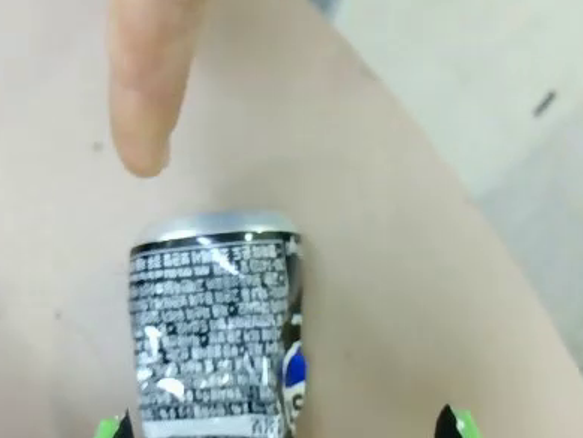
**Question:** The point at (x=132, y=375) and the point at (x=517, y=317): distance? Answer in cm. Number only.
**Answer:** 14.3

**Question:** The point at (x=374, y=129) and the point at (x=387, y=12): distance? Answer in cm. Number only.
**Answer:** 102.9

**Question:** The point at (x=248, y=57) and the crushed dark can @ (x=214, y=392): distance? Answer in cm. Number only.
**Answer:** 11.9

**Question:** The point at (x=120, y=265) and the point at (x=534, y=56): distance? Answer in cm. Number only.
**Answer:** 121.3

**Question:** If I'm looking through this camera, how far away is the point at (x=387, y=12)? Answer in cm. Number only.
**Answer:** 112.0

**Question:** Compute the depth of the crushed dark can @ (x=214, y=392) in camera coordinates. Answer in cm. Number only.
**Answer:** 13.3

